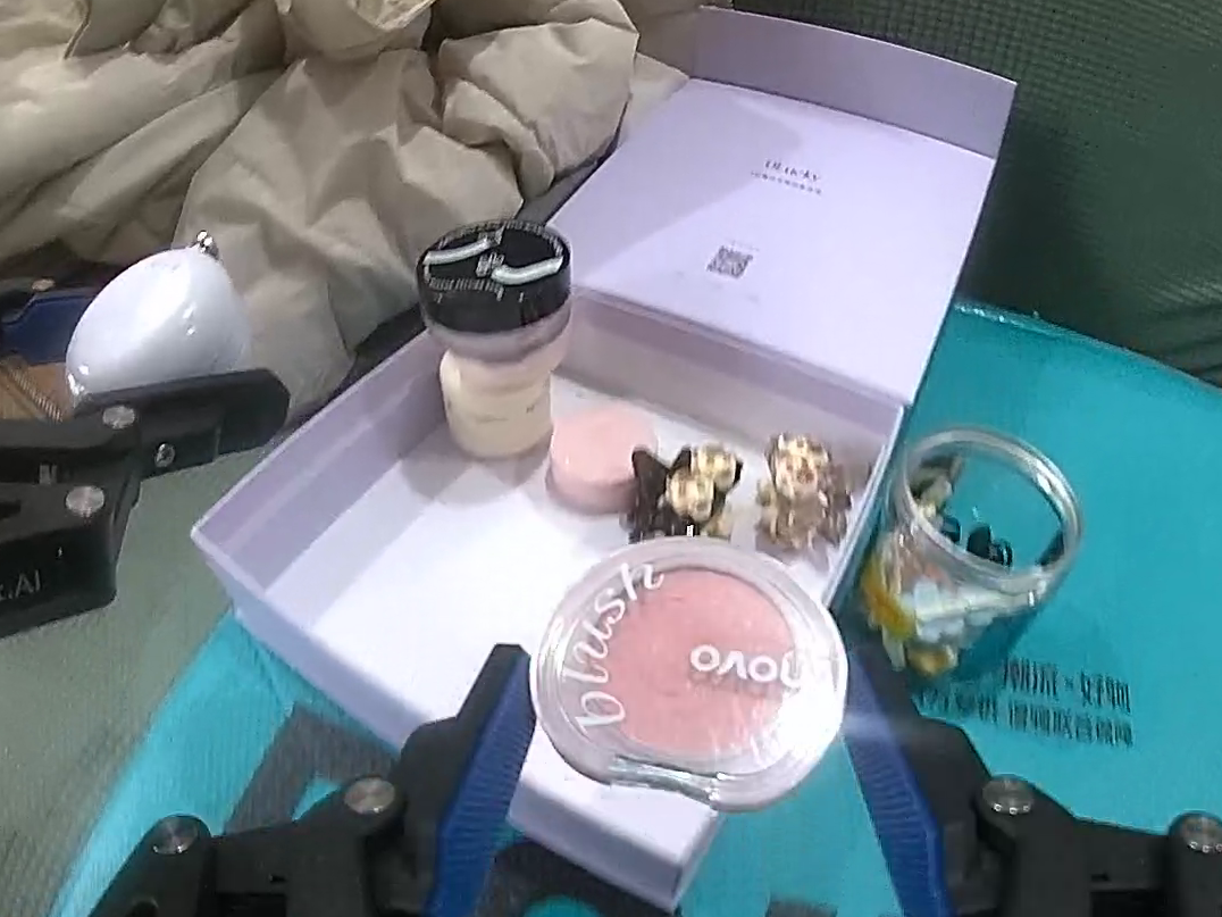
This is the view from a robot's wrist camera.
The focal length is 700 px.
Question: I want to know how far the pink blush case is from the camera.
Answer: 116 mm.

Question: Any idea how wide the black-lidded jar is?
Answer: 55 mm.

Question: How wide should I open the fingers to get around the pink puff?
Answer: 39 mm.

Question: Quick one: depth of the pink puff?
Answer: 313 mm.

